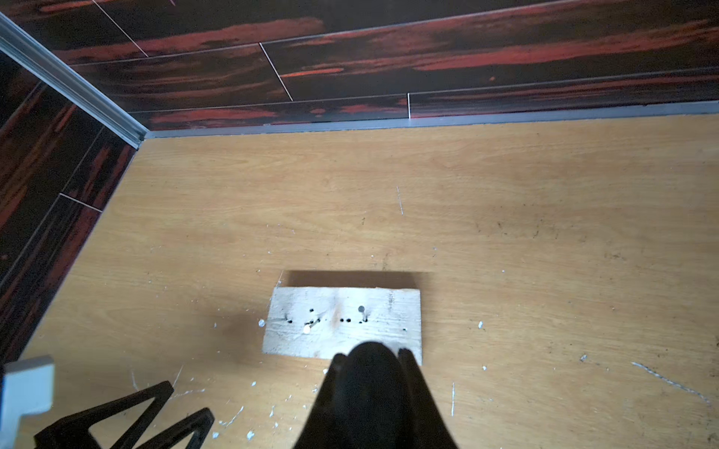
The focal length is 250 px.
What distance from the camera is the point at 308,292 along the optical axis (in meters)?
0.339

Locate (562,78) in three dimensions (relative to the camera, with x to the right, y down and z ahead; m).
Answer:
(0.303, -0.205, 0.383)

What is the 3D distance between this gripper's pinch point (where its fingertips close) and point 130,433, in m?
0.199

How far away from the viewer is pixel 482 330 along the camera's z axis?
1.038ft

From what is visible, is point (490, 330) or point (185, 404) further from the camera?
point (185, 404)

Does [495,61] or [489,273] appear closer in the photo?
[489,273]

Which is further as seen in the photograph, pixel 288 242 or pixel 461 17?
pixel 288 242

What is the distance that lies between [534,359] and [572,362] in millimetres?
40

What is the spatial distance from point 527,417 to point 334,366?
30.9 cm

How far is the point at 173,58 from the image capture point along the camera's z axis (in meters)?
0.446

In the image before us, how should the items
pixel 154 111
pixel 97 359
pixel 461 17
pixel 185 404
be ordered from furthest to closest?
pixel 154 111, pixel 97 359, pixel 185 404, pixel 461 17

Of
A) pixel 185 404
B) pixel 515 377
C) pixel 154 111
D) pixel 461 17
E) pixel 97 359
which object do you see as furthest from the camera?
pixel 154 111

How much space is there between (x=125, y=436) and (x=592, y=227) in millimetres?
516

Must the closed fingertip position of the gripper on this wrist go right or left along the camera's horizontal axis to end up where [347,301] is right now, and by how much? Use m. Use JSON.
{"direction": "left", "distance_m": 0.022}

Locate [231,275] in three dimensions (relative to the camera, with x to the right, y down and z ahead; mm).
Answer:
(-221, 82, 418)

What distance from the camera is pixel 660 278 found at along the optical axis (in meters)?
0.302

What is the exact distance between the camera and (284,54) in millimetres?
408

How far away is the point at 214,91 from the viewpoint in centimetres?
49.9

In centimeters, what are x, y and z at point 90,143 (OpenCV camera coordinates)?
(-61.8, -16.7, 56.6)

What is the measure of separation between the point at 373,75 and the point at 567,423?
0.497 m

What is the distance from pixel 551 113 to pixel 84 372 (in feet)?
2.794

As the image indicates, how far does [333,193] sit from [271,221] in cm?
11.9

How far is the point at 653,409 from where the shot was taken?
260 mm

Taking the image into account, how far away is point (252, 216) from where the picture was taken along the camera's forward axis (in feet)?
1.498

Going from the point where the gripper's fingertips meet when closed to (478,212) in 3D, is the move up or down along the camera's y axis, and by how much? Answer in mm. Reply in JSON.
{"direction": "up", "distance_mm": 65}

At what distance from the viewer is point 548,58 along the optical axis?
360 millimetres

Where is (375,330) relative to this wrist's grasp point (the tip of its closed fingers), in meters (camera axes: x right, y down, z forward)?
(0.013, 0.071, 0.209)
